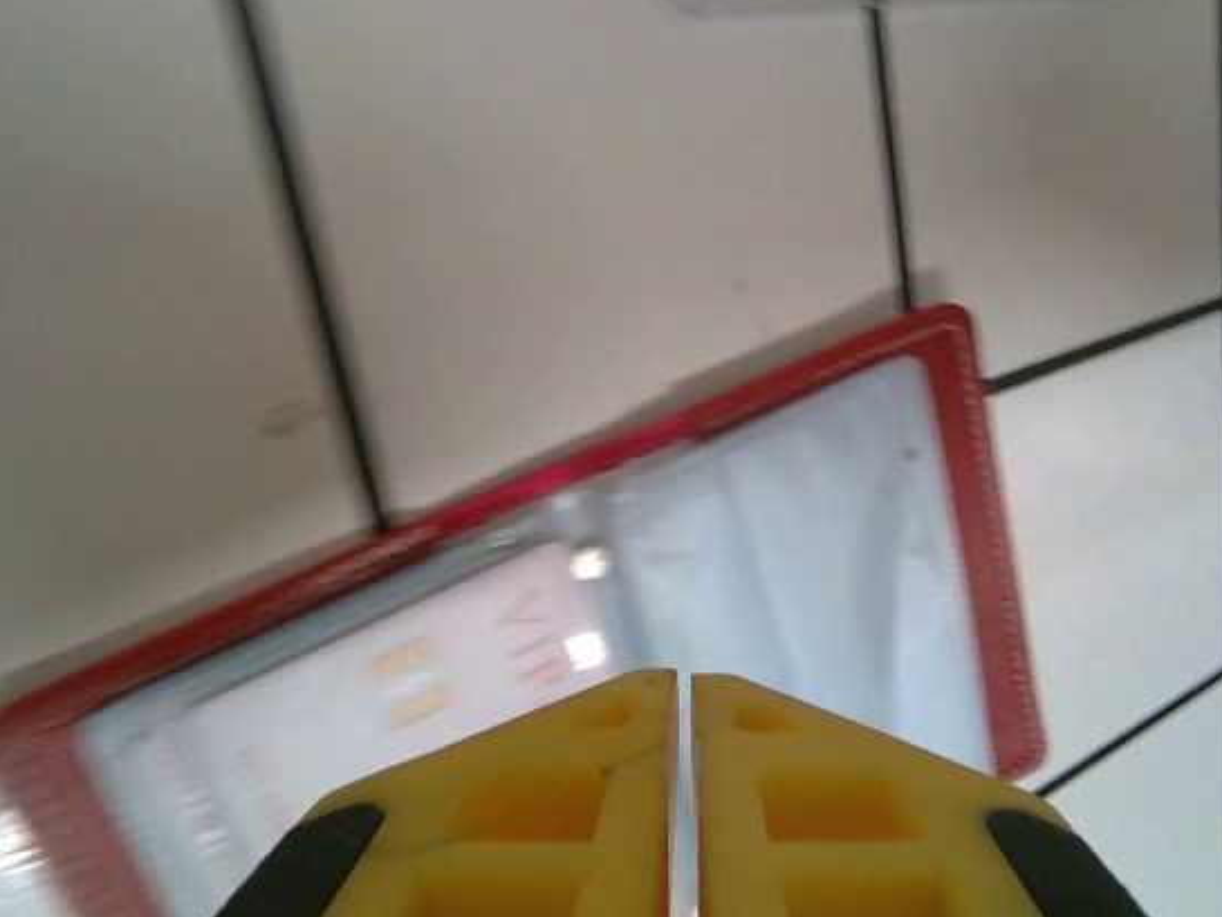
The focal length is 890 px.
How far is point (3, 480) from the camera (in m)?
0.104
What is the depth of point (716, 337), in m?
0.147
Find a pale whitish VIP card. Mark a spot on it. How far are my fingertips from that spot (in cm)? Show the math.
Where the fingertips would meet: pixel (686, 713), depth: about 9.4 cm
Pale whitish VIP card: pixel (505, 642), depth: about 13.2 cm
Ahead = object depth - fingertip depth = 13.2 - 9.4 = 3.8 cm
Right of the fingertips: about -2.6 cm
Down from the fingertips: about 0.3 cm
Straight-line distance = sqrt(ahead^2 + right^2 + down^2) = sqrt(3.8^2 + (-2.6)^2 + 0.3^2) = 4.6 cm
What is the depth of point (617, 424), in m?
0.141
